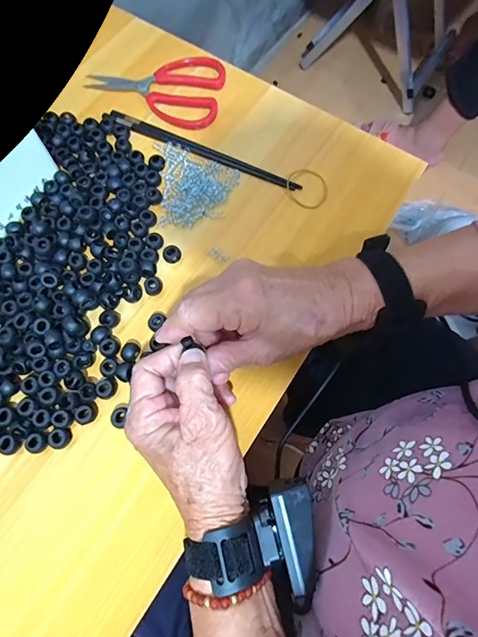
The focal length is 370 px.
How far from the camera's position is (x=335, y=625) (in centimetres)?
23.7

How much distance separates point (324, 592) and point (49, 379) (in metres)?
0.272

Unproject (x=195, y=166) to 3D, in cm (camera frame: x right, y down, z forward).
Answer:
(-4.7, -16.6, 41.0)

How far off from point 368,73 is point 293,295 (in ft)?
4.112

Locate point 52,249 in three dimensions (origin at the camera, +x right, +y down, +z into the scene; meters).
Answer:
(-0.181, -0.066, 0.362)

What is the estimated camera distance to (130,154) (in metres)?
0.409

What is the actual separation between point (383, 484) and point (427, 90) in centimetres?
131.6

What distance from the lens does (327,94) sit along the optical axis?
3.832 feet

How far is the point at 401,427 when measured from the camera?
307 mm

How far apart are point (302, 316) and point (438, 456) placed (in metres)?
0.127

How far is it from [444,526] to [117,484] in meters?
0.251

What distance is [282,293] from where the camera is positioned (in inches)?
9.85

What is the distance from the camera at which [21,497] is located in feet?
1.002

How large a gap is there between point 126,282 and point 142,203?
0.297ft

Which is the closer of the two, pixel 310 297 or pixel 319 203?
pixel 310 297

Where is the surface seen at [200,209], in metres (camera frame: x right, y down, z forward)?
(-0.040, -0.114, 0.392)

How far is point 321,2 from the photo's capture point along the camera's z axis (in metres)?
1.363

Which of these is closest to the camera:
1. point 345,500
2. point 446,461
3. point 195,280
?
point 446,461

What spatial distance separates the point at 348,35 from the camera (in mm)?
1205

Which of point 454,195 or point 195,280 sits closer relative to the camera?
point 195,280

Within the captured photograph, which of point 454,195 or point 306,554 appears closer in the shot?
point 306,554

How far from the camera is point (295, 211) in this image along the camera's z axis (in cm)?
40.2

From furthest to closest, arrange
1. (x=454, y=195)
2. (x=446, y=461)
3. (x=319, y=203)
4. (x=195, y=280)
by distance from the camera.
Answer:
(x=454, y=195) > (x=319, y=203) > (x=195, y=280) > (x=446, y=461)
